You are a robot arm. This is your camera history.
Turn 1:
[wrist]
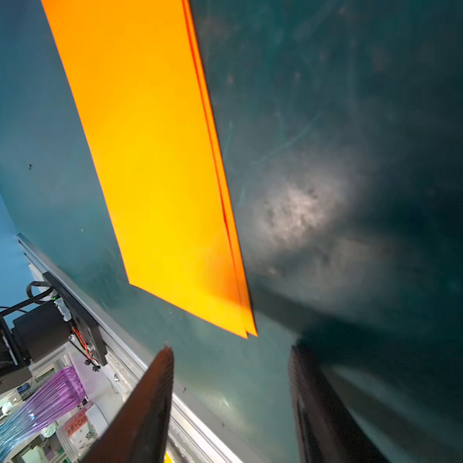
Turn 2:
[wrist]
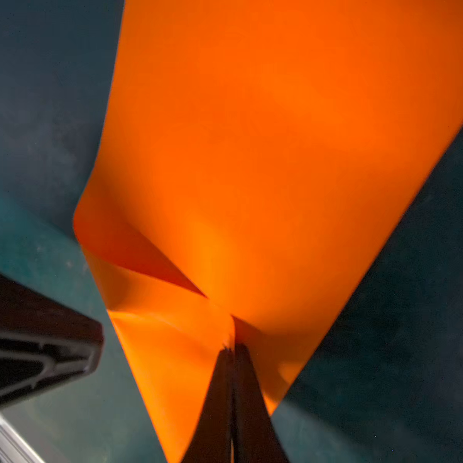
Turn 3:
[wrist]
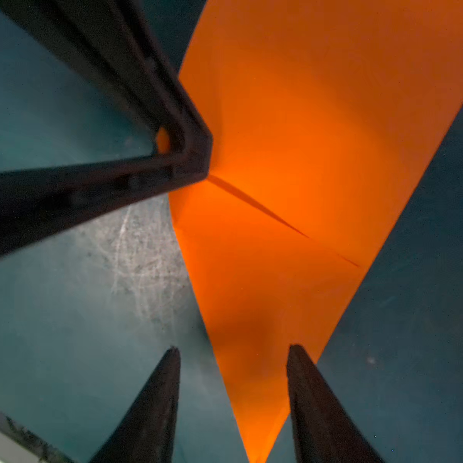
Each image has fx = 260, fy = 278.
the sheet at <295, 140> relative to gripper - 29 millimetres to the right, 66 millimetres up and 43 millimetres forward
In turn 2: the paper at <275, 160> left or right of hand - right
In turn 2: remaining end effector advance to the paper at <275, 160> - 9 millimetres
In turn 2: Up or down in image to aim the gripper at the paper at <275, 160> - up
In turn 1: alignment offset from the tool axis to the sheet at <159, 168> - 28 millimetres to the left and 53 millimetres up
